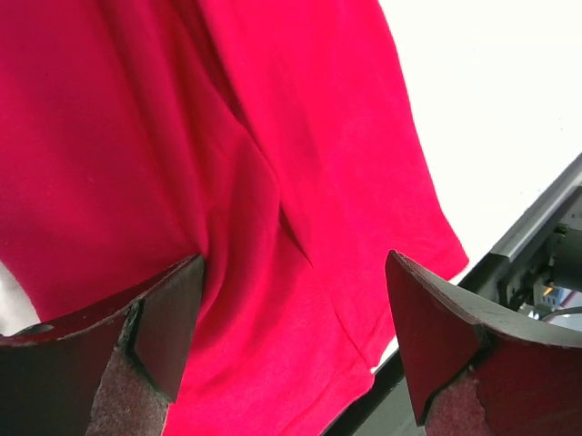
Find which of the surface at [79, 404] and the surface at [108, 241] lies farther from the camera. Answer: surface at [108, 241]
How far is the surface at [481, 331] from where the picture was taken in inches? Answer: 2.9
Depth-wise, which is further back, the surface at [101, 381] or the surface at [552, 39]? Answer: surface at [552, 39]
